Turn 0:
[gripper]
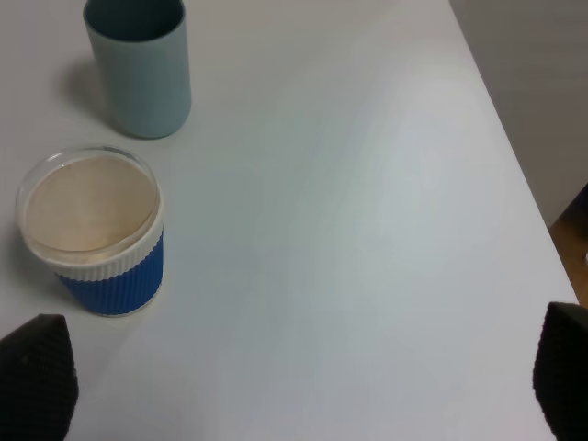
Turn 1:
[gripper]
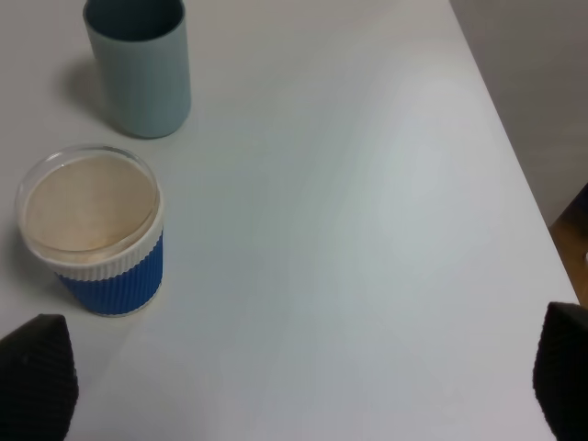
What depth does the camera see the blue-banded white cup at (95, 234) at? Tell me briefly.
13.2 inches, roughly.
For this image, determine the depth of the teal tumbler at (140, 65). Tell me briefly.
Roughly 15.0 inches from the viewpoint.
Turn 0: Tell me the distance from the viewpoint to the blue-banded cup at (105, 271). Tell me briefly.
That's 11.5 inches.
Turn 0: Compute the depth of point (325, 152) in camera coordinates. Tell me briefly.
Depth: 18.4 inches.
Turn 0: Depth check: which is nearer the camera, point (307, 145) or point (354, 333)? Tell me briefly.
Point (354, 333) is nearer.
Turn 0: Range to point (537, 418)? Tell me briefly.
It's roughly 13.8 inches from the lens.
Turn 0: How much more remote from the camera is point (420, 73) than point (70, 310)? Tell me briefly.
Around 7.7 inches deeper.
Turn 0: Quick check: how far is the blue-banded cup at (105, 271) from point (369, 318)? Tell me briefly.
roughly 6.9 inches
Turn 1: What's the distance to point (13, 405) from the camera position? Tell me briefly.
I'd say 3.7 inches.
